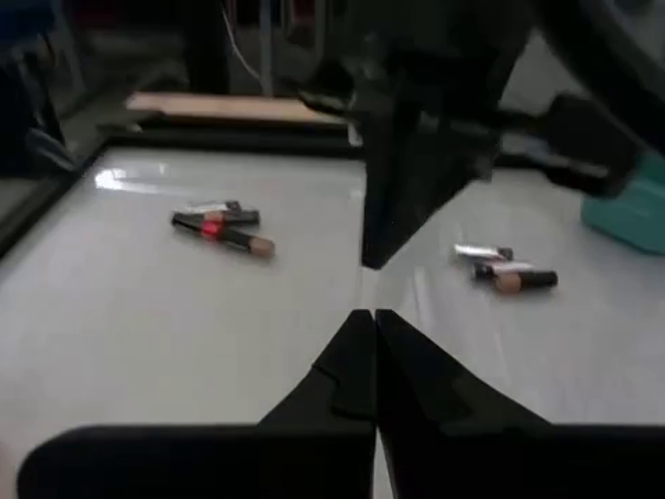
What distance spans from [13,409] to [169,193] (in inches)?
9.56

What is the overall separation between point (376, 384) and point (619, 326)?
1.094 feet

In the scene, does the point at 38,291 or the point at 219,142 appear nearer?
the point at 38,291

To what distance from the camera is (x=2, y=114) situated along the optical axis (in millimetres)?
1895

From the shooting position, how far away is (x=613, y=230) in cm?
41.6

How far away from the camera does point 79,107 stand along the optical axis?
2.761 meters

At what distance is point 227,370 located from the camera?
28.1 centimetres

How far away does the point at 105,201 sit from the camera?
42.5cm

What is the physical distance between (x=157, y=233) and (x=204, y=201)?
0.206 ft

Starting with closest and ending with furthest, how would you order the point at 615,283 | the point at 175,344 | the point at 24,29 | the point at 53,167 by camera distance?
1. the point at 175,344
2. the point at 615,283
3. the point at 53,167
4. the point at 24,29

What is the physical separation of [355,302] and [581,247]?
8.90 inches

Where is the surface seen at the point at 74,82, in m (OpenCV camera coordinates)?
(-1.681, -1.085, 2.890)

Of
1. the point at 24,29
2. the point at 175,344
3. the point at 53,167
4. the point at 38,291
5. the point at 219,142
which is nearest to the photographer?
the point at 175,344

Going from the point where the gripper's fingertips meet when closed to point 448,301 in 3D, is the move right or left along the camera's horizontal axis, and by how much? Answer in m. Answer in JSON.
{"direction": "right", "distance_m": 0.079}

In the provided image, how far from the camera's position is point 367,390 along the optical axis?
66 millimetres

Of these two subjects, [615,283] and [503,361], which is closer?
[503,361]

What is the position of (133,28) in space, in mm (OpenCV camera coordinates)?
(-1262, -1402, 2828)

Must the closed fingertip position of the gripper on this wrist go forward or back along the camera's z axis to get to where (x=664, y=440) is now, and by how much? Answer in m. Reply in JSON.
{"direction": "back", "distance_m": 0.075}

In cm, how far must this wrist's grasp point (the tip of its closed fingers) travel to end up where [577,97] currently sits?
13.3

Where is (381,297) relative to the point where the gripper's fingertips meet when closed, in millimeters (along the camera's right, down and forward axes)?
(28, 16, 233)

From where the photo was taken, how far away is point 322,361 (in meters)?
0.077

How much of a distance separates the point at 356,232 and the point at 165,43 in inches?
117.85

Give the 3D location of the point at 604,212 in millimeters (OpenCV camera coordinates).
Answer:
(253, -34, 417)

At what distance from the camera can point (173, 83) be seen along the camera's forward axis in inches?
118.73

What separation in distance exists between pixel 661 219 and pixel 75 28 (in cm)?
337.8

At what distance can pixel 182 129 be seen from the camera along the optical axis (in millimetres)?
541

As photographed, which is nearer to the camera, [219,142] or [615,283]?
[615,283]
